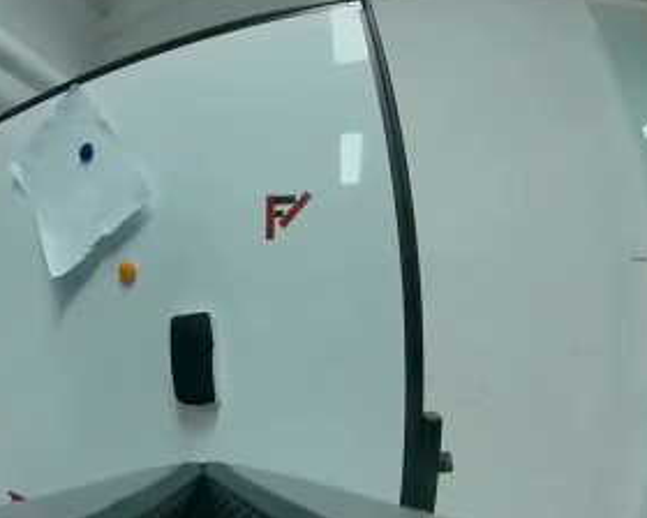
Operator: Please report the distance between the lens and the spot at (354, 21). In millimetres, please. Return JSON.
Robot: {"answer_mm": 477}
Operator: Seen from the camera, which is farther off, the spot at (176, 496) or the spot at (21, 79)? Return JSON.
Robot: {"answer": "spot at (21, 79)"}
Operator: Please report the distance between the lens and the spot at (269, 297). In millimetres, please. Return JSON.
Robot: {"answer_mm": 423}
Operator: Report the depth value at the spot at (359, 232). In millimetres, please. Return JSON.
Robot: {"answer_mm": 430}
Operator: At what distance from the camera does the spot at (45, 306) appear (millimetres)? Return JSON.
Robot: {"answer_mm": 442}
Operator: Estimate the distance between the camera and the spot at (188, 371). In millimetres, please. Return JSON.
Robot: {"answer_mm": 382}
